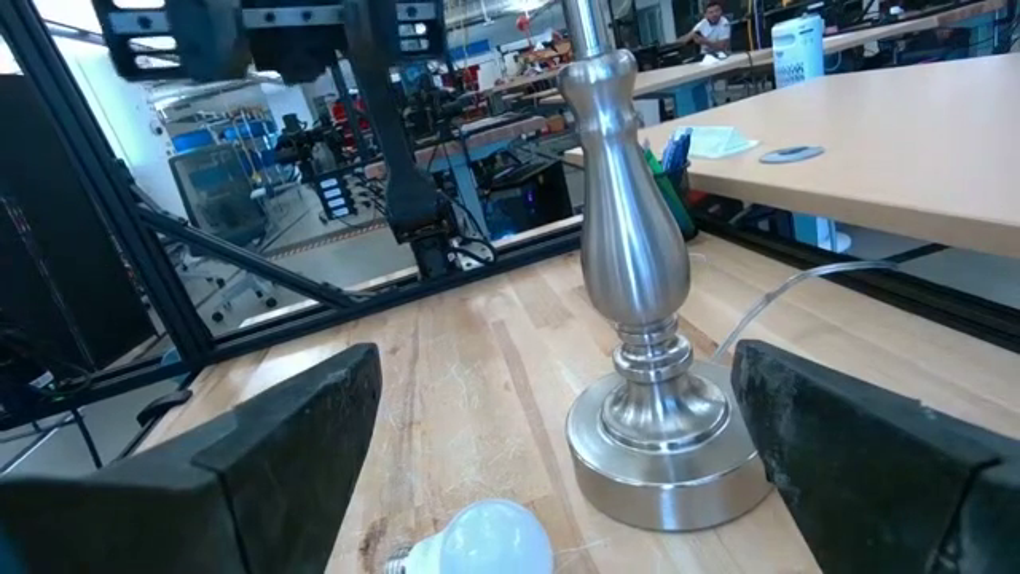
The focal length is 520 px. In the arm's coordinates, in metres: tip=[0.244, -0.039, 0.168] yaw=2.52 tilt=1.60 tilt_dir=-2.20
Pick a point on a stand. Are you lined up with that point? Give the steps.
Stand: pixel (638, 303)
Where the gripper would land, going straight down: below the image
Error right in the image ≈ 0.043 m
Error up in the image ≈ 0.151 m
Image right, in the arm's axes = (cos(yaw), sin(yaw)) = (cos(2.52), sin(2.52)) = (-0.813, 0.582)
Image up, in the arm's axes = (-sin(yaw), cos(yaw)) = (-0.582, -0.813)
Move = error right * image right + error up * image up = 0.043 * (-0.813, 0.582) + 0.151 * (-0.582, -0.813) = (-0.123, -0.098) m
Target = tip + move = (0.244, -0.039) + (-0.123, -0.098) = (0.121, -0.137) m
Distance to move = sqrt((-0.123)^2 + (-0.098)^2) = 0.157 m
Lined up (within 0.02 m)? 0.157 >= 0.02, so no
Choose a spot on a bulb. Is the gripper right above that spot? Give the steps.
Bulb: pixel (478, 542)
Where the gripper would land, going straight down: below the image
Error right in the image ≈ -0.058 m
Error up in the image ≈ 0.088 m
Image right, in the arm's axes = (cos(yaw), sin(yaw)) = (cos(2.52), sin(2.52)) = (-0.813, 0.582)
Image up, in the arm's axes = (-sin(yaw), cos(yaw)) = (-0.582, -0.813)
Move = error right * image right + error up * image up = -0.058 * (-0.813, 0.582) + 0.088 * (-0.582, -0.813) = (-0.004, -0.105) m
Target = tip + move = (0.244, -0.039) + (-0.004, -0.105) = (0.240, -0.144) m
Distance to move = sqrt((-0.004)^2 + (-0.105)^2) = 0.105 m
Lined up (within 0.02 m)? 0.105 >= 0.02, so no
